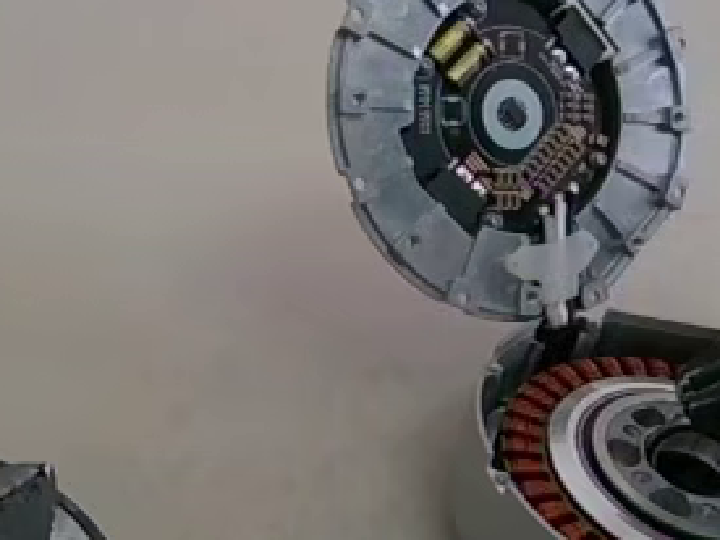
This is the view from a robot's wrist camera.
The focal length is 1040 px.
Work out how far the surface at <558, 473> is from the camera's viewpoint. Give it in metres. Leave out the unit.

0.198

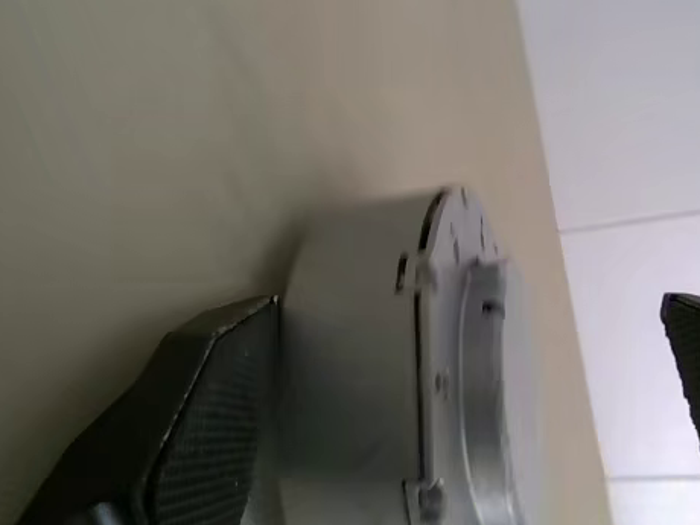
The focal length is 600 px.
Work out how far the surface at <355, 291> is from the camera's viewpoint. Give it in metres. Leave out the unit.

0.100

